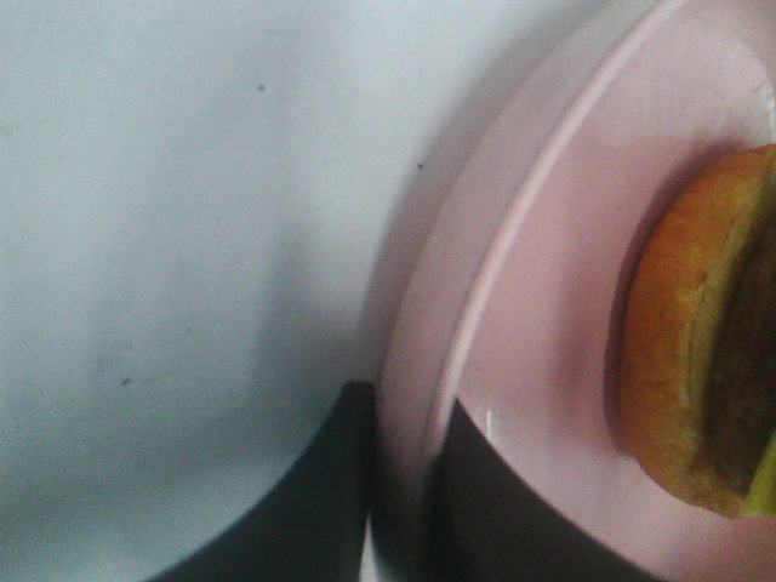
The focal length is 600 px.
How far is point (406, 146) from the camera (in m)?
0.12
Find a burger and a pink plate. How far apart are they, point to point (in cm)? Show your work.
Burger: pixel (703, 365), depth ≈ 13.9 cm
Pink plate: pixel (534, 292), depth ≈ 13.1 cm
Gap in the image plane ≈ 4.4 cm
Depth gap = 13.9 − 13.1 = 0.8 cm
Distance = √(gap in the image plane² + depth gap²) = √(4.4² + 0.8²) = 4.5 cm
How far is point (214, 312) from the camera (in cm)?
9.7
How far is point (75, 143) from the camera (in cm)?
8.2
